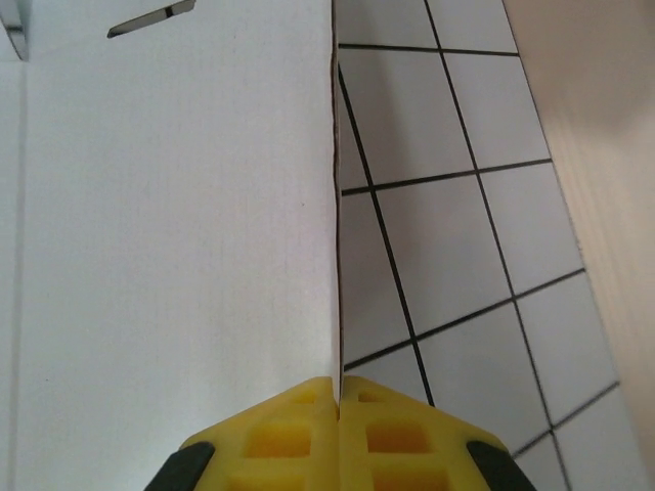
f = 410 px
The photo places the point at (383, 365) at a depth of nine inches.
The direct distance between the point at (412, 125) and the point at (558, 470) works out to eleven inches.
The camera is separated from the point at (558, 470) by eleven inches.
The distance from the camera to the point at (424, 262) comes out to eleven inches.
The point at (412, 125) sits eleven inches from the camera.
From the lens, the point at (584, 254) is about fourteen inches away.
